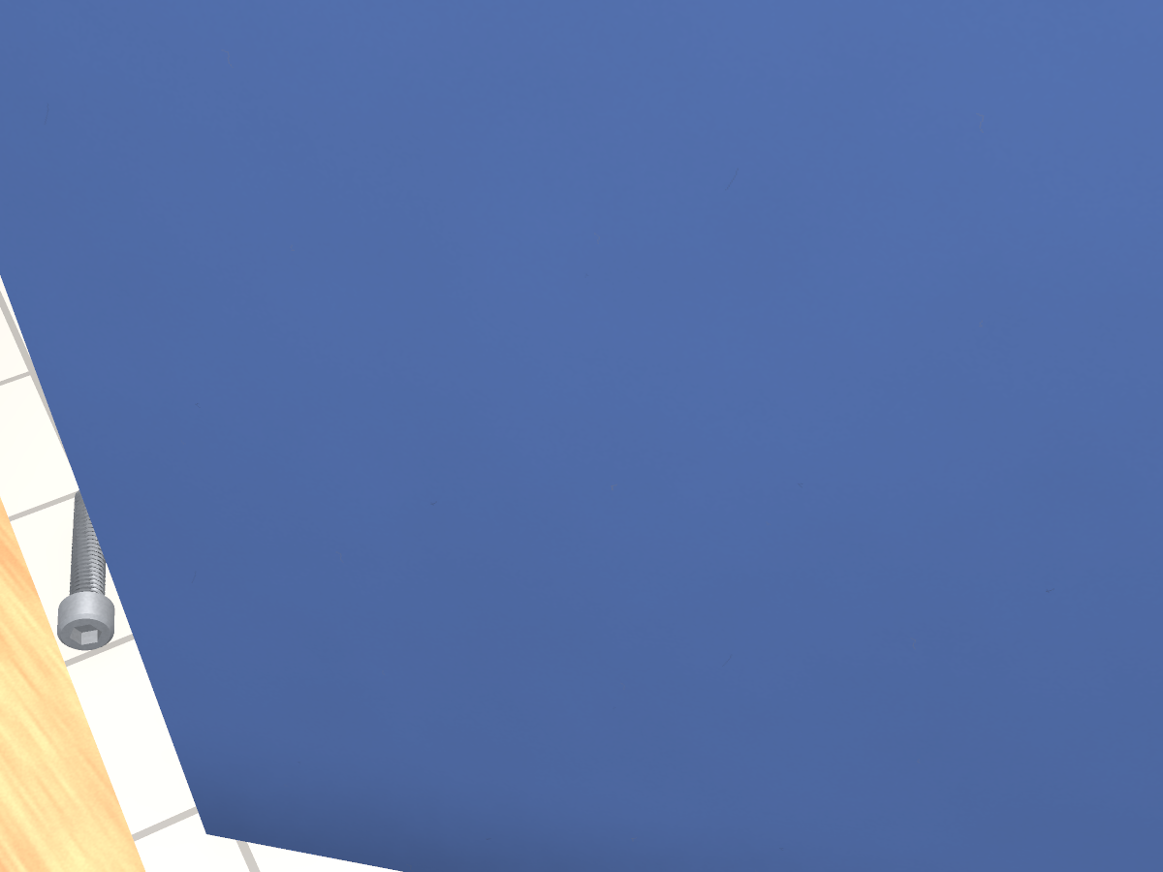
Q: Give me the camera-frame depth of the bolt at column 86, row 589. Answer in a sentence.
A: In this image, the depth of the bolt at column 86, row 589 is roughly 382 millimeters.
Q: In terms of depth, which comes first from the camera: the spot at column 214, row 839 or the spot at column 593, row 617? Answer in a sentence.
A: Between the spot at column 214, row 839 and the spot at column 593, row 617, the lens is nearest to the spot at column 593, row 617.
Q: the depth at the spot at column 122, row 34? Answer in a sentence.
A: The range from the camera to the spot at column 122, row 34 is 209 millimeters.
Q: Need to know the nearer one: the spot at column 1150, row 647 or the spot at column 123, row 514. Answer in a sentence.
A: Checking the spot at column 1150, row 647 against the spot at column 123, row 514, the one with less depth is the spot at column 1150, row 647.
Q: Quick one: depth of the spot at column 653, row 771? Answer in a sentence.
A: Relative to the camera, the spot at column 653, row 771 sits at a depth of 290 millimeters.
